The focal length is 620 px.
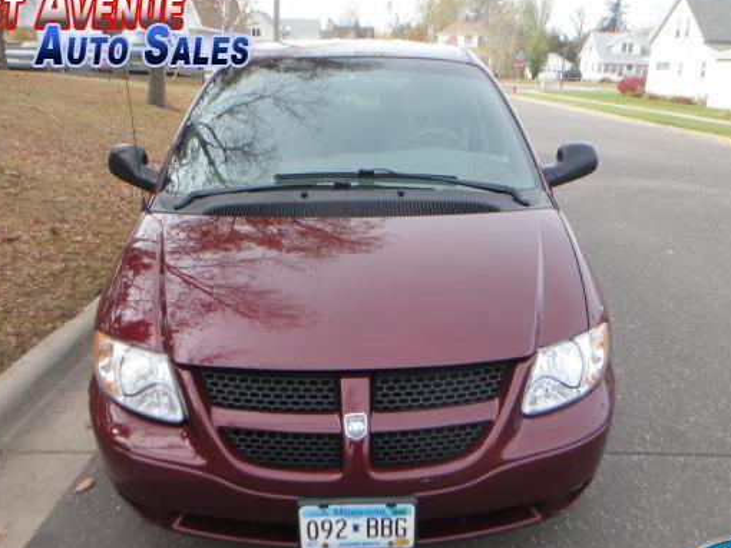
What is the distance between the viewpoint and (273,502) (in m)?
1.76

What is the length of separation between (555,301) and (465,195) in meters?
0.74

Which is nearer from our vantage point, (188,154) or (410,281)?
(410,281)

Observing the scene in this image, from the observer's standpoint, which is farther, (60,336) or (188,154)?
(60,336)

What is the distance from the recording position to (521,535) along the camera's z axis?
224 cm

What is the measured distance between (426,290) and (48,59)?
6.72 m

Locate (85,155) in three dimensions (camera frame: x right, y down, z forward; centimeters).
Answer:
(-372, -157, 837)

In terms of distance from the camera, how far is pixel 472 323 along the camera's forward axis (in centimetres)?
190

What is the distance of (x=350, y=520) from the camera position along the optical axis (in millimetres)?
1762

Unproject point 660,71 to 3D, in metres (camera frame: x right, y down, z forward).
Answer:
(20.94, -14.40, 44.34)

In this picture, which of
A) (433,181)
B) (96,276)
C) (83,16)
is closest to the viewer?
(433,181)

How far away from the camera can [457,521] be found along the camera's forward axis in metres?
1.86

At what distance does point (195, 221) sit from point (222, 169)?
1.40 feet

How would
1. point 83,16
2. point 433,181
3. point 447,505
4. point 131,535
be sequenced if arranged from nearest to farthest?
point 447,505 < point 131,535 < point 433,181 < point 83,16

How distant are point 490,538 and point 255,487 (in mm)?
954

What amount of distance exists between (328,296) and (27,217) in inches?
178

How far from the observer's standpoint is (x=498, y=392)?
72.6 inches

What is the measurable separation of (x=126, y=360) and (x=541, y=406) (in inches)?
50.5

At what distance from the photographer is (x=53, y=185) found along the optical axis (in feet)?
21.5

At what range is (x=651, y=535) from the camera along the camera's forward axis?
2.25m

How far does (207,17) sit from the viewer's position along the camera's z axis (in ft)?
162

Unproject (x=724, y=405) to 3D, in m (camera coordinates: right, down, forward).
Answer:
(1.83, 0.67, 3.14)

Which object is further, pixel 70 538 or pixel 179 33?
pixel 179 33
